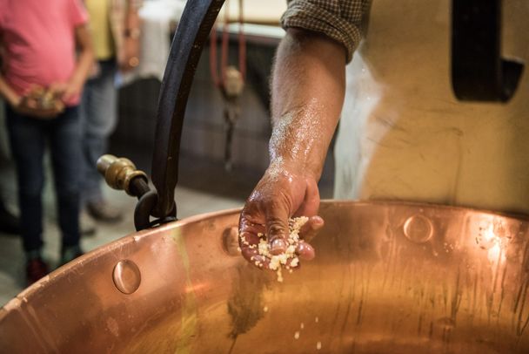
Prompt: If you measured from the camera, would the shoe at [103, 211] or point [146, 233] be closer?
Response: Pretty sure it's point [146, 233].

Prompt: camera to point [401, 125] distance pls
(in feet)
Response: Point [401, 125] sits about 8.1 ft away.

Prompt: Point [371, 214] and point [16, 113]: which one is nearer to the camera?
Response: Going with point [371, 214].

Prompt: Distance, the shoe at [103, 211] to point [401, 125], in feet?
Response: That's roughly 9.3 ft.

